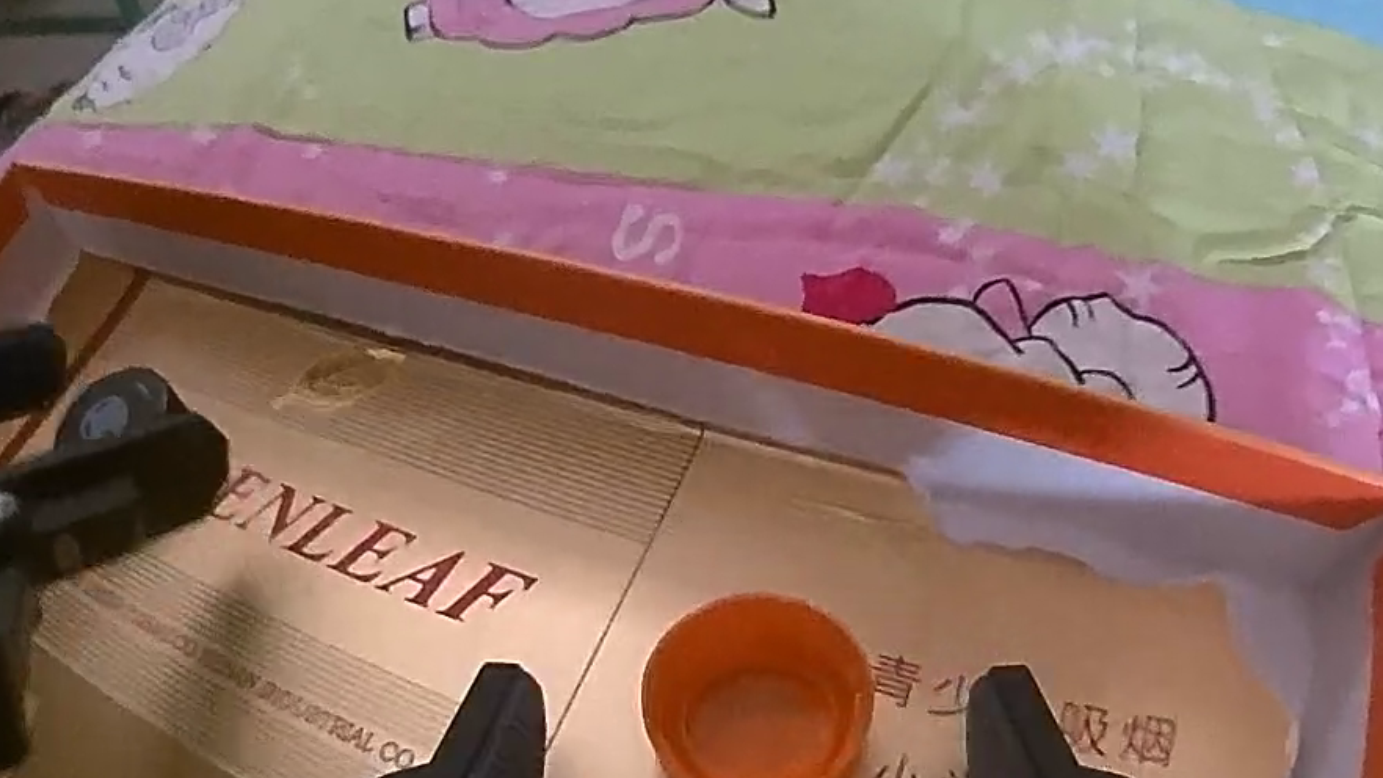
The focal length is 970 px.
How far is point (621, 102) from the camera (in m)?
0.223
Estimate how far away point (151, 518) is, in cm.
13.2
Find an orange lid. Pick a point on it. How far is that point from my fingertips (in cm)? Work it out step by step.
Where the fingertips would meet: at (771, 701), depth ≈ 12.9 cm
Orange lid: at (759, 694), depth ≈ 13.3 cm
Forward = object depth − fingertip depth = 13.3 − 12.9 = 0.4 cm
Right of the fingertips ≈ -0.2 cm
Down from the fingertips ≈ 0.0 cm
Straight-line distance = √(forward² + right² + down²) = √(0.4² + (-0.2)² + 0.0²) = 0.4 cm
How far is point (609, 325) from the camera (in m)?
0.153
